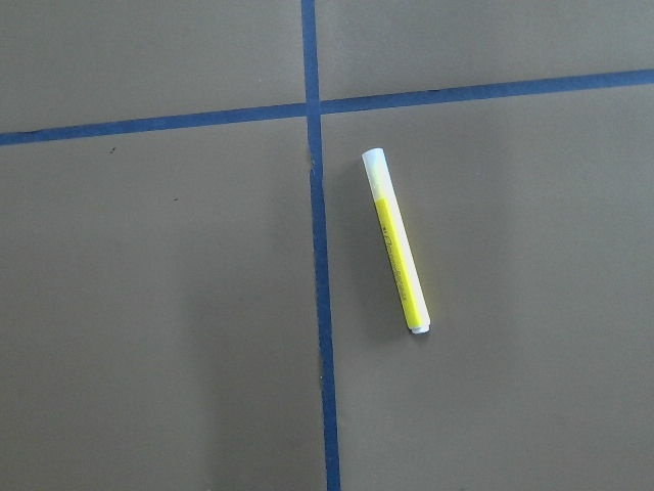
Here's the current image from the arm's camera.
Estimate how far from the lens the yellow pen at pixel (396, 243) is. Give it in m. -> I'd say 0.330 metres.
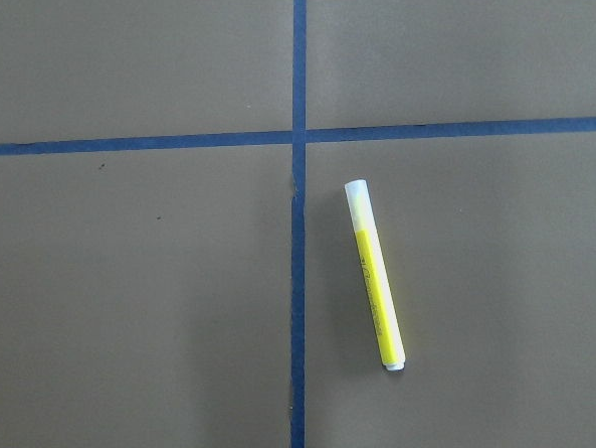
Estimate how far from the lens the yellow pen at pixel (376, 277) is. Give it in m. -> I'd say 0.321 metres.
